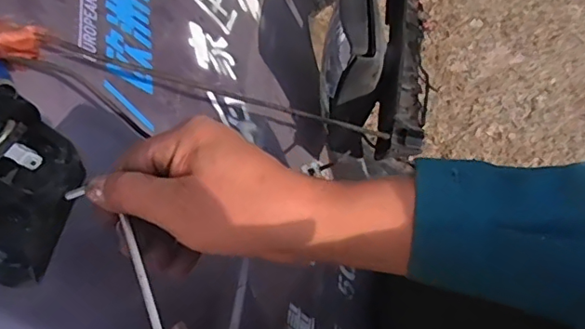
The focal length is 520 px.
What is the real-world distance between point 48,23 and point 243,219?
29.7 cm

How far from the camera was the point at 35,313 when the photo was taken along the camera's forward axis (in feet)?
1.18

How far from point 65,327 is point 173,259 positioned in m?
0.09

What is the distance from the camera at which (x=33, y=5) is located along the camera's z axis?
0.47 m

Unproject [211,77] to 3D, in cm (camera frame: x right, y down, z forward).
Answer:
(-9.2, -10.1, 62.2)

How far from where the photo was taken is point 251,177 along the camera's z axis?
1.012ft

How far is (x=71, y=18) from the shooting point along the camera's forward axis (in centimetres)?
50.5

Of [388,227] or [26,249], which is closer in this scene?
[388,227]

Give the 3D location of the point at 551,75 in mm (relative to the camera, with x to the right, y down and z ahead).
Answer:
(514, -176, 996)

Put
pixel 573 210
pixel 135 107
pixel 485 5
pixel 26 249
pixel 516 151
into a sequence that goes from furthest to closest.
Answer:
pixel 485 5 → pixel 516 151 → pixel 135 107 → pixel 26 249 → pixel 573 210

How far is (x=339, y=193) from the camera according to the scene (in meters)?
0.31

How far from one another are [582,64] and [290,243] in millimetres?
927

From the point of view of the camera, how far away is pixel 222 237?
0.31 meters

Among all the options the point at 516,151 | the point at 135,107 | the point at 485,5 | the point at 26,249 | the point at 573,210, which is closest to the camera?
the point at 573,210

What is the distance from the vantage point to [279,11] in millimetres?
869

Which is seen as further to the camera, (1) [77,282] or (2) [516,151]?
(2) [516,151]

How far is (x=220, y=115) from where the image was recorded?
1.968 feet

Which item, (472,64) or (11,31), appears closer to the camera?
(11,31)

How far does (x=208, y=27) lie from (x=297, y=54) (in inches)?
8.11

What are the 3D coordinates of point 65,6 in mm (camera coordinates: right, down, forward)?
(-206, -145, 506)

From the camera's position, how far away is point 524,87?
3.267ft

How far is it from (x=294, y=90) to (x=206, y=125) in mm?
452

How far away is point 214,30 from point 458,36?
597mm
